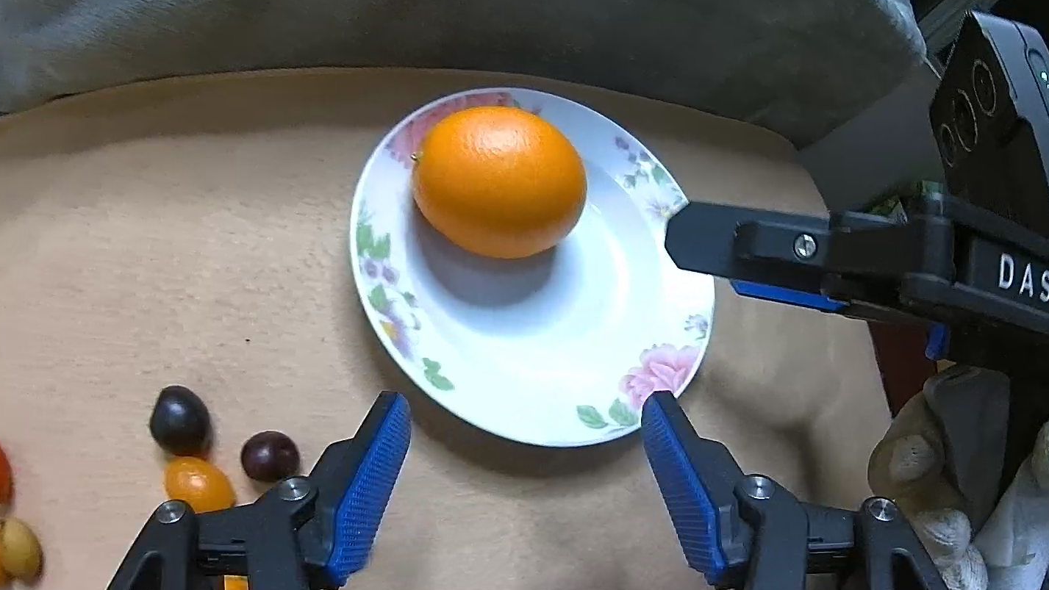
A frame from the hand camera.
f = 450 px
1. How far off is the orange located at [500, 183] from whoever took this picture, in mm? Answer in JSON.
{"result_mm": 164}
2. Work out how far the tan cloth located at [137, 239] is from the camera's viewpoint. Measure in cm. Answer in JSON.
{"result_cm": 15.3}
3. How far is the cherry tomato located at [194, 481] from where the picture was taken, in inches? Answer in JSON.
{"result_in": 4.8}
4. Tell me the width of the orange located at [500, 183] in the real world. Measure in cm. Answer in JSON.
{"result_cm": 7.0}
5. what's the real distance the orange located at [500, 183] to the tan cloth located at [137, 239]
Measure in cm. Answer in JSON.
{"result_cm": 17.4}
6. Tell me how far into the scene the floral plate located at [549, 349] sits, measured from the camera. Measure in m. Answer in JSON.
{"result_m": 0.207}
